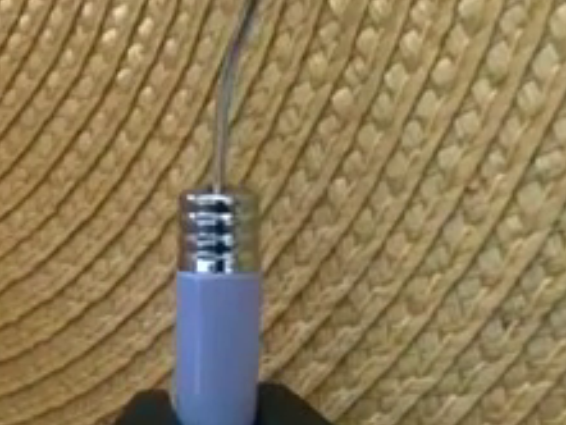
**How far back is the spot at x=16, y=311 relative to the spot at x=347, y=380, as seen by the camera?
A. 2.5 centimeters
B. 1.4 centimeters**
A.

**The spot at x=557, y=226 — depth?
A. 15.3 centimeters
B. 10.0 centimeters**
B.

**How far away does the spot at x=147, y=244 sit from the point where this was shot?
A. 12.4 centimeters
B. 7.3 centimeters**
A.

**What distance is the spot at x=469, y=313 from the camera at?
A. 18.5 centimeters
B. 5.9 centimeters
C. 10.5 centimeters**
C.

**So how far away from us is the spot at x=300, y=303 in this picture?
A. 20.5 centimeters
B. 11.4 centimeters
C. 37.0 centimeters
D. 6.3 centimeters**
B.

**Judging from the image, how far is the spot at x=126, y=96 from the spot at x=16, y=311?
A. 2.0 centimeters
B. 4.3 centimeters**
B.

